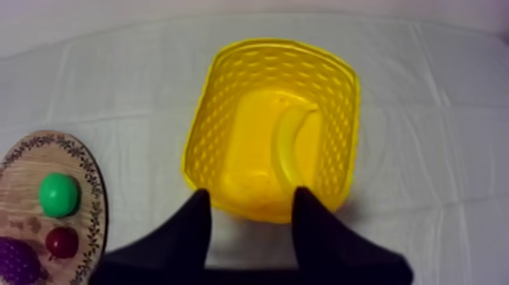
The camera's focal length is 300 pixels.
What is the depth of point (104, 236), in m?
0.36
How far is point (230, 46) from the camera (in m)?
0.34
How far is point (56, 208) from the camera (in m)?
0.34
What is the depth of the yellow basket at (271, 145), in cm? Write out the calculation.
Physical size: about 22.8 cm
Edges: (253, 219), (300, 43)
Size in pixels = sqrt((300 - 253)^2 + (219 - 43)^2) = 182 px
Depth = focal length * physical size / size in pixels = 300 * 22.8 / 182 = 37.6 cm
